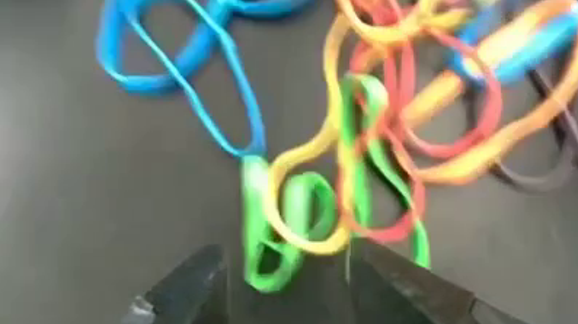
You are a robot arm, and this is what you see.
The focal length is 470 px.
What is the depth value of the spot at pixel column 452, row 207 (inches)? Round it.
I'd say 6 inches.
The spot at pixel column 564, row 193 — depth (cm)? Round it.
I'd estimate 16 centimetres.
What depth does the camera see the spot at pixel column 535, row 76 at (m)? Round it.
Approximately 0.17 metres.
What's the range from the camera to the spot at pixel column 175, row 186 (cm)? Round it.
It's 17 centimetres away.
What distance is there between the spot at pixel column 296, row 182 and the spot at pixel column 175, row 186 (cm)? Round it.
approx 4 centimetres
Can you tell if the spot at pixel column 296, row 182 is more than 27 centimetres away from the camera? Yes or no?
no
